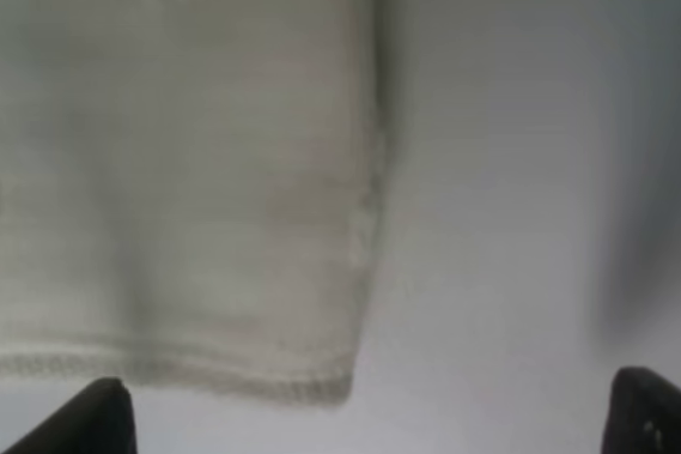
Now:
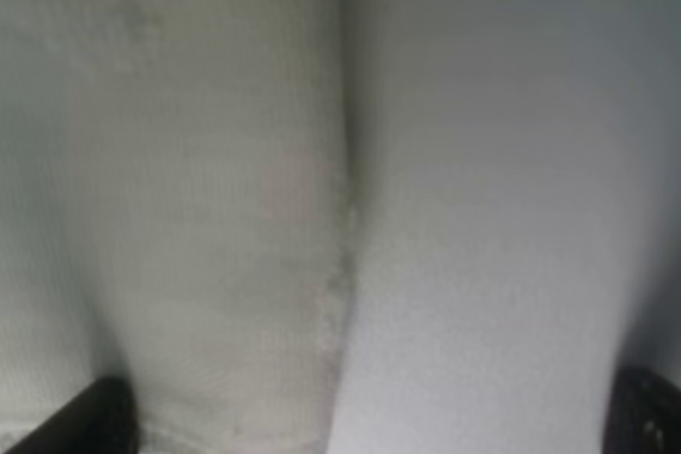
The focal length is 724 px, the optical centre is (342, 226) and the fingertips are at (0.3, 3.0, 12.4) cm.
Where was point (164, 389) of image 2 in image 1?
[201, 312]
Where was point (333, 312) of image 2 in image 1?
[364, 228]
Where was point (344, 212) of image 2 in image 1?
[374, 135]
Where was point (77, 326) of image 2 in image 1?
[115, 246]
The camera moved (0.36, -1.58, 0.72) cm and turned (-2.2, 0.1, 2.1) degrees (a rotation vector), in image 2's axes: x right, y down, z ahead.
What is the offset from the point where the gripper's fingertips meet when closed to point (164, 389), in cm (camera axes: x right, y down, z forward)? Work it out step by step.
In image 1: (201, 312)
Lens distortion: small
Corrected for the turn = (201, 312) rotated by (2.2, -0.1, -2.1) degrees = (203, 289)
Disparity in y = 289 - 389 = -100 px
Pixels from centre = 289 - 226 = 63 px
Depth = (focal length × move down - pixels from centre × move ahead) / disparity = (724 × (-1.58) - 63 × 0.72) / (-100) = (-1143.92 - 45.36) / (-100) = -1189.28 / (-100) = 11.9 cm
Right of the camera = (x - centre x) × depth / focal length = (164 - 342) × 11.9 / 724 = -2.9 cm
Down from the camera = (y - centre y) × depth / focal length = (389 - 226) × 11.9 / 724 = 2.7 cm
From the fingertips = (right, down, depth) - fingertips = (-2.9, 2.7, 11.9) - (0.3, 3.0, 12.4) = (-3.2, -0.3, -0.5) cm
Between the fingers? maybe
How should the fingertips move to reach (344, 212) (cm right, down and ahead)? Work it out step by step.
In image 1: (374, 135)
Lens distortion: small
Corrected for the turn = (374, 135) rotated by (2.2, -0.1, -2.1) degrees = (369, 106)
Disparity in y = 106 - 212 = -106 px
Pixels from centre = 106 - 226 = -120 px
Depth = (focal length × move down - pixels from centre × move ahead) / disparity = (724 × (-1.58) - (-120) × 0.72) / (-106) = (-1143.92 - (-86.4)) / (-106) = -1057.52 / (-106) = 10.0 cm
Right of the camera = (x - centre x) × depth / focal length = (344 - 342) × 10.0 / 724 = 0.0 cm
Down from the camera = (y - centre y) × depth / focal length = (212 - 226) × 10.0 / 724 = -0.2 cm
From the fingertips = (right, down, depth) - fingertips = (0.0, -0.2, 10.0) - (0.3, 3.0, 12.4) = (-0.3, -3.2, -2.4) cm
Between the fingers? no
